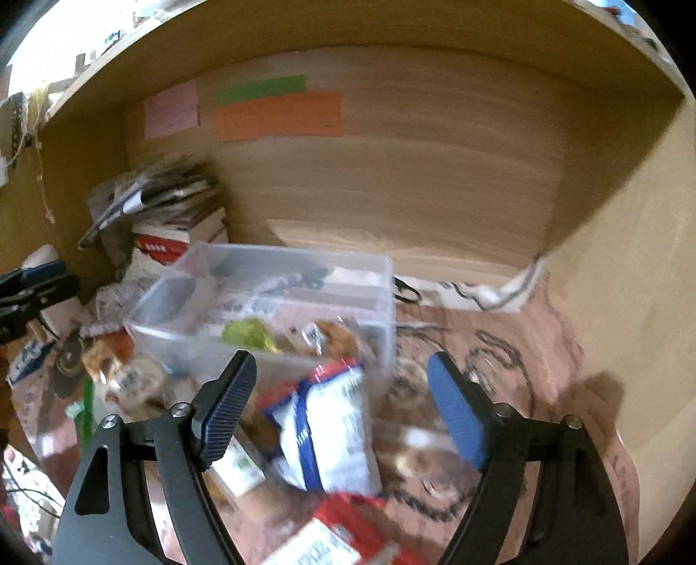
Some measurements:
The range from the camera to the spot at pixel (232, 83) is 0.284 meters.
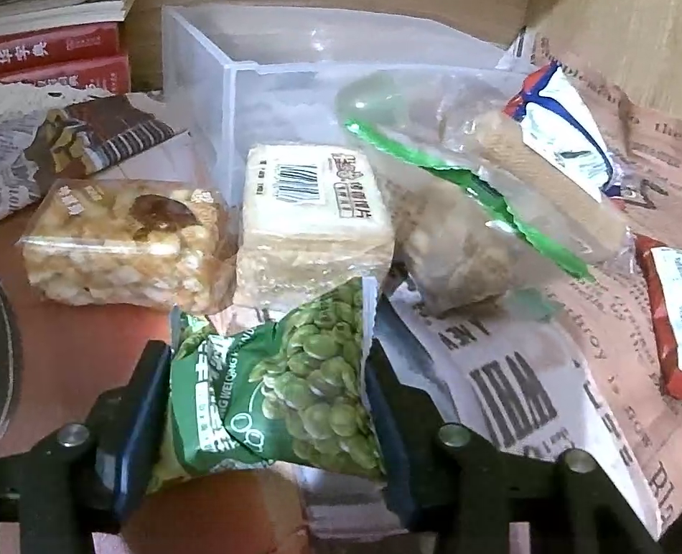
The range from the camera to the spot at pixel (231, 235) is 0.158 meters.
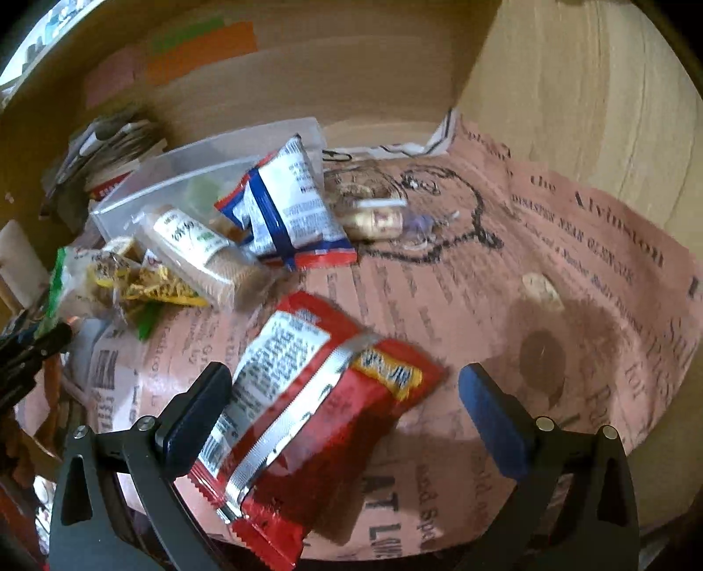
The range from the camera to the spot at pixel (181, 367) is 0.137 meters.
